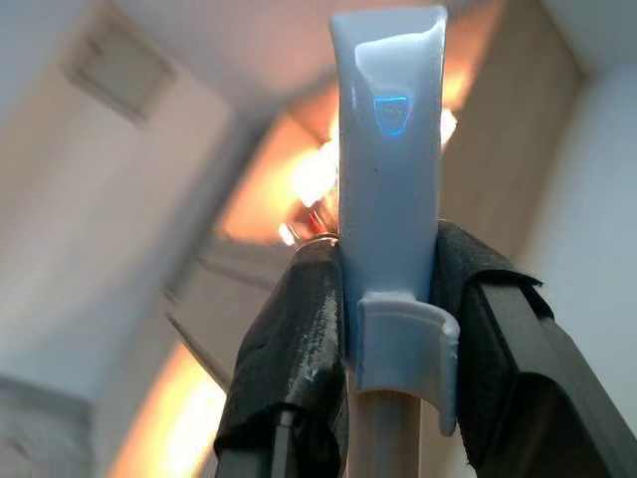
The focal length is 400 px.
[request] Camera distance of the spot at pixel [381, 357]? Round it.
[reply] About 3 in.
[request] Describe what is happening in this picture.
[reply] A gripper with two black fingers is holding a pale, bluish-white plastic piece with a curved clip on its front. Behind it is a blurry, tilted view of a room with pale walls and warm orange light glowing from recessed areas.
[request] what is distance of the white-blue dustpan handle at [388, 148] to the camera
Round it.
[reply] The depth is 3 in.
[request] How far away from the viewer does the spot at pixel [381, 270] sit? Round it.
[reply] I'd estimate 3 in.
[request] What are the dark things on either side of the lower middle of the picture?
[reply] They are the black fingers of the gripper.
